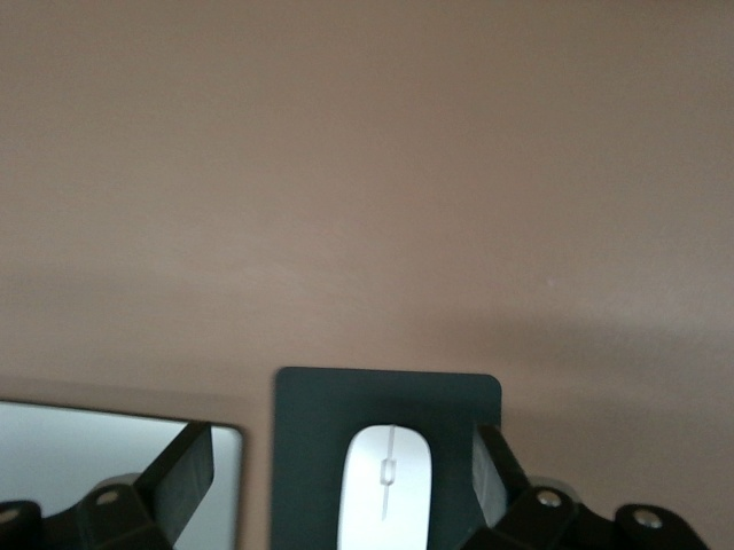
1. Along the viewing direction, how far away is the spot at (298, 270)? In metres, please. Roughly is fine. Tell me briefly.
Roughly 0.33 metres from the viewpoint.
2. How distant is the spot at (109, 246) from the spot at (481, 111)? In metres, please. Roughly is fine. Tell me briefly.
0.30 metres
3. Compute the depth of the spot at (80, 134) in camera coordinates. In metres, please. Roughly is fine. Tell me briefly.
Roughly 0.35 metres.
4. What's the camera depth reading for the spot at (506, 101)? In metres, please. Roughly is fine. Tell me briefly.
0.32 metres from the camera.
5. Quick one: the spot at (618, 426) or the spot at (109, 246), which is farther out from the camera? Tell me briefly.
It would be the spot at (109, 246).
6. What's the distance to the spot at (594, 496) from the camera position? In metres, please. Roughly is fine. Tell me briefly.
Estimated at 0.30 metres.
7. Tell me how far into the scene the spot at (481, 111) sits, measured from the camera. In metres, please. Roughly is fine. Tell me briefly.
Around 0.32 metres.
